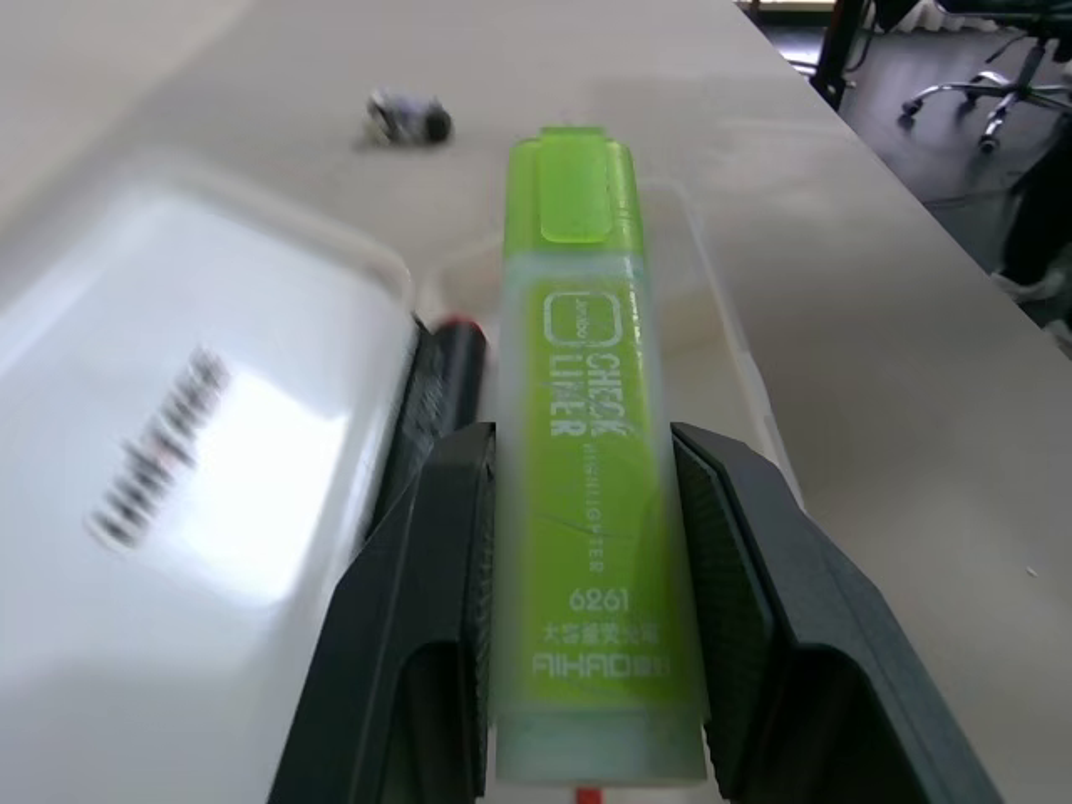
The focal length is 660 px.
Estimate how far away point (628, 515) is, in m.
0.080
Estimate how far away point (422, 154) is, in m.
0.299
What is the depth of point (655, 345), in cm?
9.7
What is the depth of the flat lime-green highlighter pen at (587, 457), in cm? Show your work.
Real size ≈ 2.3 cm
Edge pixels: (499, 457), (672, 457)
Size in pixels = 672 − 499 = 173 px
Depth = focal length × real size / size in pixels = 660 × 2.3 / 173 = 8.8 cm
